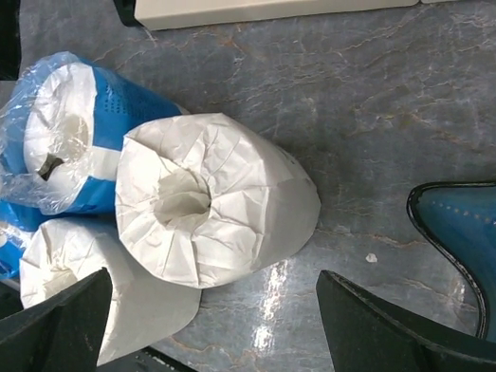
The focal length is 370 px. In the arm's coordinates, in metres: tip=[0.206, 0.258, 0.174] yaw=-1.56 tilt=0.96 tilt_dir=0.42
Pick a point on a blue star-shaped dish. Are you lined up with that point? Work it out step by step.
Blue star-shaped dish: at (471, 220)
Spot straight below the gripper: (271, 264)
Error right in the picture ≈ 0.099 m
Error up in the picture ≈ 0.024 m
Picture right, in the arm's axes = (cos(yaw), sin(yaw)) = (cos(-1.56), sin(-1.56)) = (0.011, -1.000)
Picture up, in the arm's axes = (-sin(yaw), cos(yaw)) = (1.000, 0.011)
Move = error right × picture right + error up × picture up = 0.099 × (0.011, -1.000) + 0.024 × (1.000, 0.011) = (0.025, -0.099) m
Target = tip + move = (0.206, 0.258) + (0.025, -0.099) = (0.231, 0.159) m
Distance to move = √(0.025² + (-0.099)²) = 0.102 m
Lined up (within 0.02 m)? 0.102 ≥ 0.02, so no
